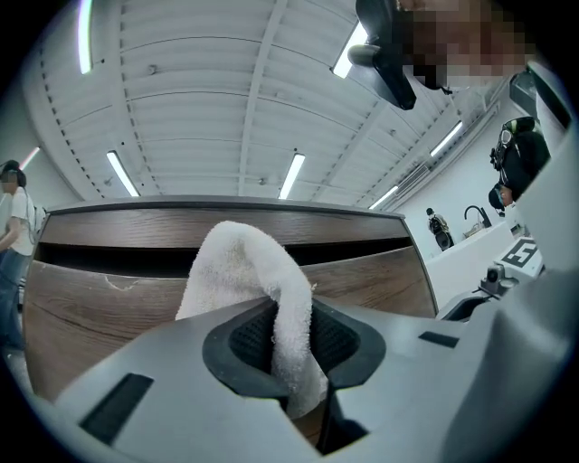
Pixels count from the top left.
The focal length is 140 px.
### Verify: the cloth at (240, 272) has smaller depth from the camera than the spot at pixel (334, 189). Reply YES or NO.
YES.

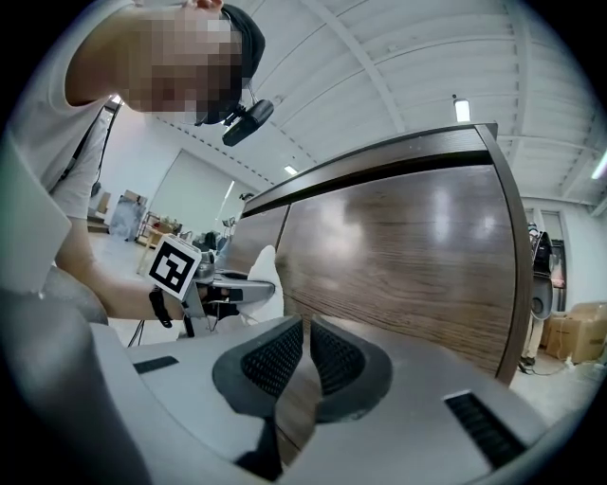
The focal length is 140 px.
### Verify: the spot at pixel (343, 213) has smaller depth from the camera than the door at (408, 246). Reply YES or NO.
NO.

